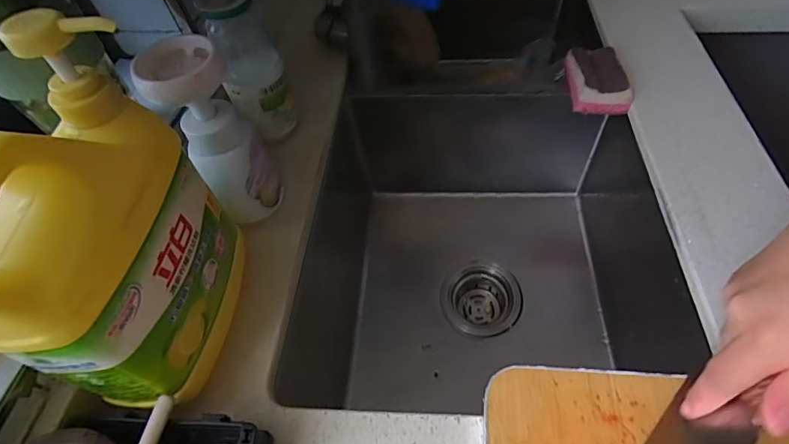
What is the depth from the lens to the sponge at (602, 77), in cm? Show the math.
Edges: (566, 80), (629, 80)
True size across the line of sight ≈ 7.9 cm
Apparent size = 629 - 566 = 63 px
Focal length ≈ 450 px
Depth = focal length * true size / apparent size = 450 * 7.9 / 63 = 56.4 cm
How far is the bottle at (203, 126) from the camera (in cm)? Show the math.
Edges: (159, 39), (254, 222)
True size across the line of sight ≈ 18.0 cm
Apparent size = sqrt((254 - 159)^2 + (222 - 39)^2) = 206 px
Depth = focal length * true size / apparent size = 450 * 18.0 / 206 = 39.3 cm
